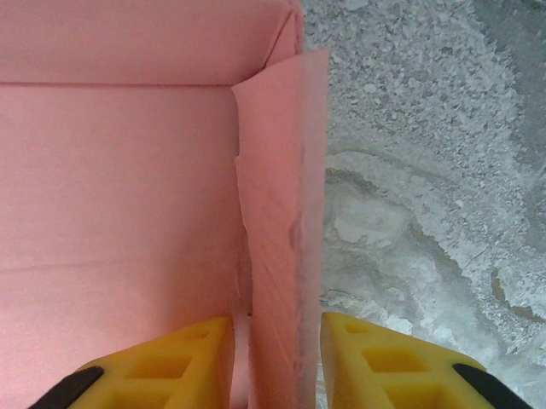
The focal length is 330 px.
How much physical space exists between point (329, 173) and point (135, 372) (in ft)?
0.218

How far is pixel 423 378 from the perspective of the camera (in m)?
0.059

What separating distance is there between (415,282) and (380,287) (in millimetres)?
13

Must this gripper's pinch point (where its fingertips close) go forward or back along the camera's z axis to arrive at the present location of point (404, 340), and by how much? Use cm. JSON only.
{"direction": "back", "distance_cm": 2.0}

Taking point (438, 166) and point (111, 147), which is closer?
point (111, 147)

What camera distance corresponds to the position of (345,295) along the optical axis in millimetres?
107

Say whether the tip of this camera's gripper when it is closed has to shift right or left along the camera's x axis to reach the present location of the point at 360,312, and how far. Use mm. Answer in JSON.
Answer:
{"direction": "right", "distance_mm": 28}

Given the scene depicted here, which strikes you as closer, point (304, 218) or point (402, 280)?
point (304, 218)

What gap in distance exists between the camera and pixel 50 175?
0.076 m

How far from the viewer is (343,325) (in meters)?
0.082

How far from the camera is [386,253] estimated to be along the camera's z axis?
0.106 m

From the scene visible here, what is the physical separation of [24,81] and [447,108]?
10.6cm

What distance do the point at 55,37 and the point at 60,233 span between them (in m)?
0.044

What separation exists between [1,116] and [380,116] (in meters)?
0.091

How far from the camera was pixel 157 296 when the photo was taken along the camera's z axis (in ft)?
0.294

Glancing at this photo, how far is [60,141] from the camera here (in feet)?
0.244

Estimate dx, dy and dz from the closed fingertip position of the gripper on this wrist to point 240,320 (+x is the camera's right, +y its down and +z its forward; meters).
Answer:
(-0.011, -0.001, 0.004)

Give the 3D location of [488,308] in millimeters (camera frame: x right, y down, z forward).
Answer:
(80, 38, 123)

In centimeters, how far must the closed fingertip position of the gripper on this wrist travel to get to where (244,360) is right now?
2.0

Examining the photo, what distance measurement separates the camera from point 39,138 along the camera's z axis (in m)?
0.073

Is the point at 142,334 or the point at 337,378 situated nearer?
the point at 337,378

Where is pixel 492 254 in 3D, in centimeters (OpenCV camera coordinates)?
(7.6, 1.7, 11.5)

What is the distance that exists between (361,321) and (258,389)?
3.6 centimetres

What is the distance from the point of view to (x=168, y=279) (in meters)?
0.089

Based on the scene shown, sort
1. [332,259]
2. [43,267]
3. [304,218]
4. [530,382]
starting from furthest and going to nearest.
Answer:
[530,382]
[332,259]
[43,267]
[304,218]

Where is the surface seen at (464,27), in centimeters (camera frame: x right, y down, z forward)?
(5.1, -4.8, 8.9)

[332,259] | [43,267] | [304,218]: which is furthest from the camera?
[332,259]
